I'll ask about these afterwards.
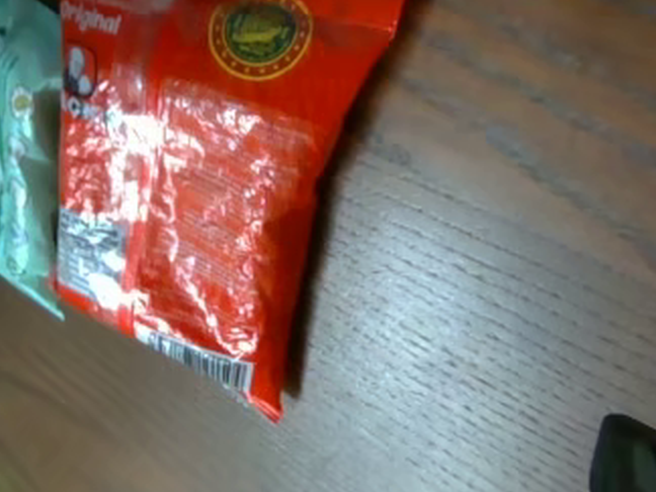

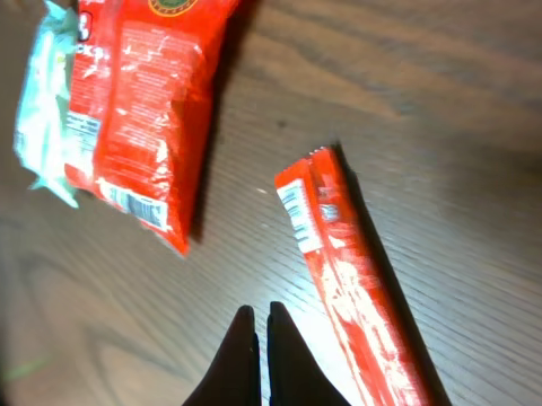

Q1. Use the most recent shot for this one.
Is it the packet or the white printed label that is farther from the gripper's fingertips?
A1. the packet

